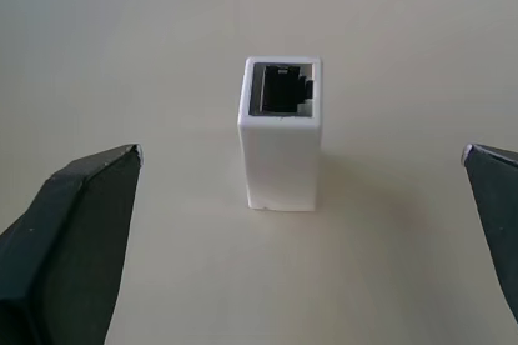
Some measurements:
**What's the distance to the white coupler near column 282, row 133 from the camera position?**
11.5 centimetres

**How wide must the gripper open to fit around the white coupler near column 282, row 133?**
1.9 centimetres

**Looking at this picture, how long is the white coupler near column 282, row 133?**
4.1 centimetres

